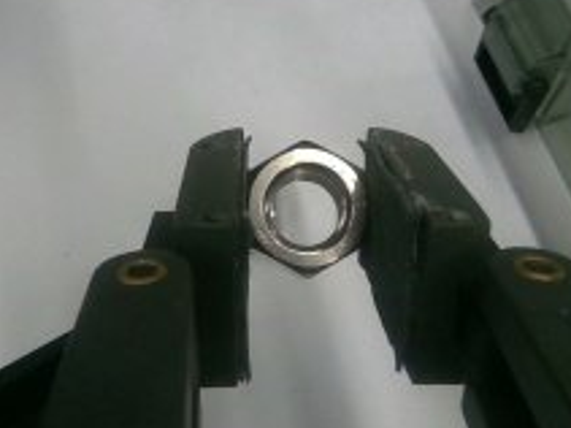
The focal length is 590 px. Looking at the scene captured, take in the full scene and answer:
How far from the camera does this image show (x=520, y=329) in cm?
6.2

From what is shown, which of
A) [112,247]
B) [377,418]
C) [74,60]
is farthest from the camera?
[74,60]

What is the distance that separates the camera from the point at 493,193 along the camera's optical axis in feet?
0.54

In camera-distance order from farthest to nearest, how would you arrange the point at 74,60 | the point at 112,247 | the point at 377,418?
the point at 74,60
the point at 112,247
the point at 377,418

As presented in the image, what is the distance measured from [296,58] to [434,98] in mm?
45

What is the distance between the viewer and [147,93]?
18.7 cm

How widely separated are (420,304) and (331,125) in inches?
4.33

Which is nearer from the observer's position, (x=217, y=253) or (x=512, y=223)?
(x=217, y=253)

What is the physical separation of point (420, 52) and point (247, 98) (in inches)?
2.19

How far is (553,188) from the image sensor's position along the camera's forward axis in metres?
0.16

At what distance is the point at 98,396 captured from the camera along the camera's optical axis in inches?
2.05

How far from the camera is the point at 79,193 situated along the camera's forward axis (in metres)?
0.18

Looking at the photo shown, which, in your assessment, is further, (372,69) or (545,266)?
(372,69)

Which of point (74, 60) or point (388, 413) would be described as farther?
point (74, 60)

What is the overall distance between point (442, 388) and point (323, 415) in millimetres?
30

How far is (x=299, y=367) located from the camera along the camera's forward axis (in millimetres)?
153

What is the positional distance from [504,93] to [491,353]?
113mm

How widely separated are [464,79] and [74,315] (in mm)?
133

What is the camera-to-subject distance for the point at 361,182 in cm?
9.3

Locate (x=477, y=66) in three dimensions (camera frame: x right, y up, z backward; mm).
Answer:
(58, 45, -180)

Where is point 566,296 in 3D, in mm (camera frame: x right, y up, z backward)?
(31, -9, -66)

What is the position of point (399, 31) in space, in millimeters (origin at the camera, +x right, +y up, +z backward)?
(36, 58, -187)

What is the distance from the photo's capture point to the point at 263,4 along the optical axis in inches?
7.67
